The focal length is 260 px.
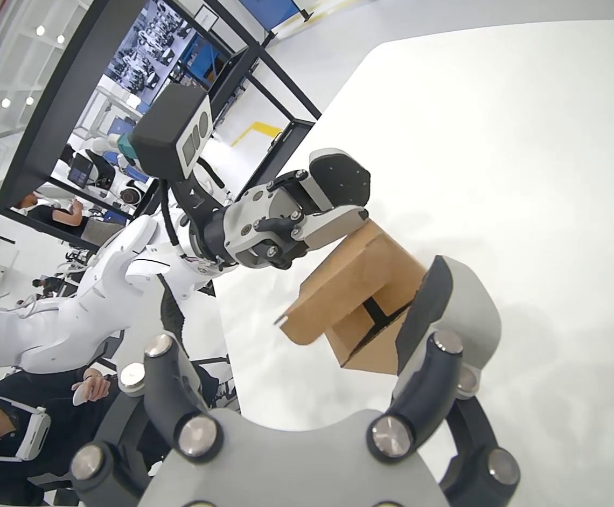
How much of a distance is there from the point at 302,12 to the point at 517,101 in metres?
3.450

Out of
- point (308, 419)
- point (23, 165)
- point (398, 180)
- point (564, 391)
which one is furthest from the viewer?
point (23, 165)

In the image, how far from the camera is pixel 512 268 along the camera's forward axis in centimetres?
20.3

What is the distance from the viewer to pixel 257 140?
2304 mm

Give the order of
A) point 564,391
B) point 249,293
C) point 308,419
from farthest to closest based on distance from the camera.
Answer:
point 249,293
point 308,419
point 564,391

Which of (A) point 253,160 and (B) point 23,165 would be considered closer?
(B) point 23,165

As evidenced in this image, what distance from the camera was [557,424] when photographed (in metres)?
0.151

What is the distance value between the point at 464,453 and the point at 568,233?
0.653 feet

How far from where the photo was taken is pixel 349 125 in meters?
0.448

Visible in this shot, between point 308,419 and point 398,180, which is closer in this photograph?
point 308,419

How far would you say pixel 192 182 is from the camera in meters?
0.243

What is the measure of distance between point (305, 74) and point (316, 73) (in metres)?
0.210

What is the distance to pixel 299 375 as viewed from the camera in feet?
0.999

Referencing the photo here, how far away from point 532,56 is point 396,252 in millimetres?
304

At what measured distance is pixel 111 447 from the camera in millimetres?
64

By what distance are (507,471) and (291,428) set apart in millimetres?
265

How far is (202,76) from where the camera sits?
2.973m

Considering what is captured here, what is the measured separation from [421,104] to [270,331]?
0.382m

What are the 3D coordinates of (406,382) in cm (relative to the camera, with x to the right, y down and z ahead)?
(2.8, 3.8, 7.6)

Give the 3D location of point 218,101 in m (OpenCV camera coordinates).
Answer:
(-0.259, -0.433, 0.719)

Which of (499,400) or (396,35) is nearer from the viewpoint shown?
(499,400)

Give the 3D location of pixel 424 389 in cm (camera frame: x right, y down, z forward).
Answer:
(3.1, 3.6, 6.9)

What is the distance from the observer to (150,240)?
0.978 feet
